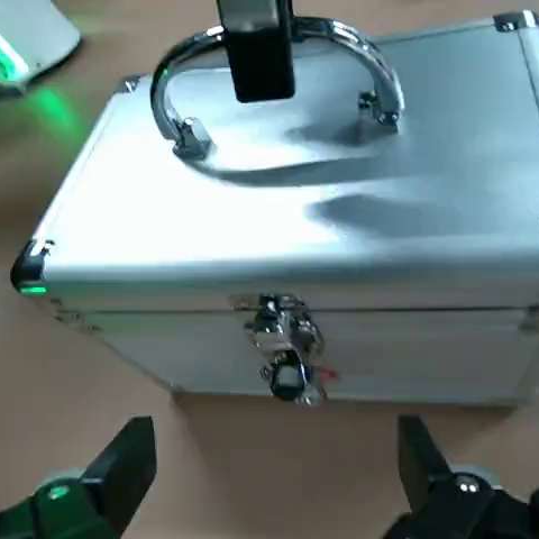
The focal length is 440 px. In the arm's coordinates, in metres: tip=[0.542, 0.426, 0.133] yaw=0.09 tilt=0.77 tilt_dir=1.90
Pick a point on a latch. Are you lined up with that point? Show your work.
Latch: pixel (283, 336)
Where the gripper would land if lowered vertically: (340, 487)
Gap right in the picture ≈ -0.002 m
Gap up in the picture ≈ 0.039 m
Picture right, in the arm's axes = (cos(yaw), sin(yaw)) = (cos(0.09), sin(0.09)) = (0.996, 0.090)
Picture up, in the arm's axes = (-sin(yaw), cos(yaw)) = (-0.090, 0.996)
Move = gap right × picture right + gap up × picture up = -0.002 × (0.996, 0.090) + 0.039 × (-0.090, 0.996) = (-0.006, 0.039) m
Goal = tip + move = (0.542, 0.426) + (-0.006, 0.039) = (0.536, 0.465) m
Length of the move = √((-0.006)² + 0.039²) = 0.039 m
Lined up (within 0.02 m)? 0.039 ≥ 0.02, so no
